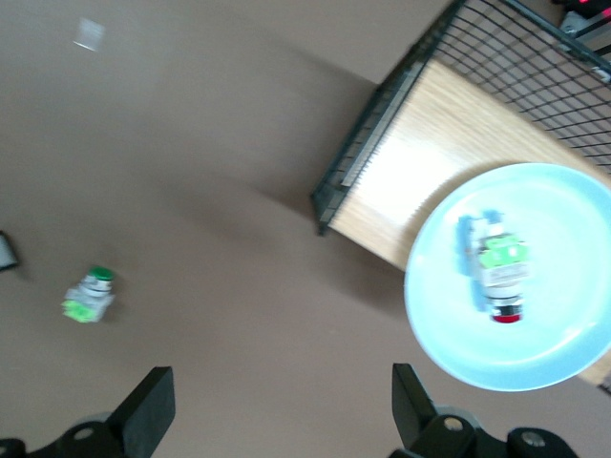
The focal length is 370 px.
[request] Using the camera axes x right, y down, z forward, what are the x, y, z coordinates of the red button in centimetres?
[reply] (14.1, 2.9, 27.2)
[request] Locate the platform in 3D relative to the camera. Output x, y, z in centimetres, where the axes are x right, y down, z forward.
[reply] (9.5, -5.5, 28.8)
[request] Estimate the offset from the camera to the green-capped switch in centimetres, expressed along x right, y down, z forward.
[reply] (-26.6, 7.6, 44.5)
